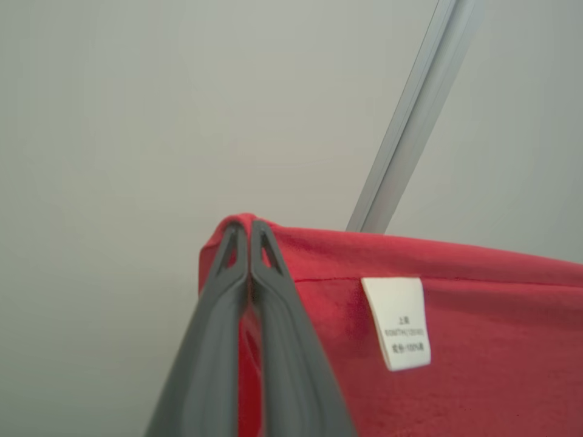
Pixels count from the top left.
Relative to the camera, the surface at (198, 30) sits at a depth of 0.317 m.
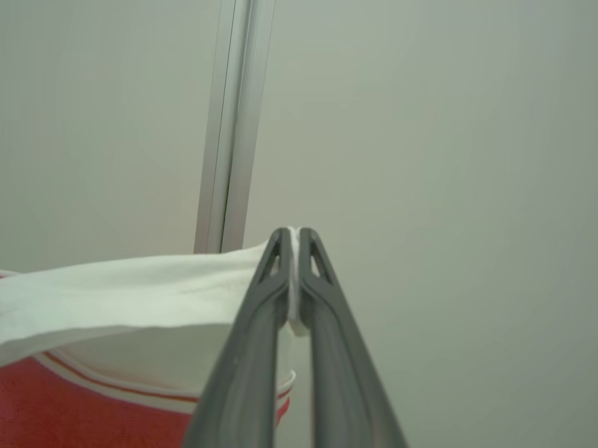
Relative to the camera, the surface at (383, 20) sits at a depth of 0.384 m.
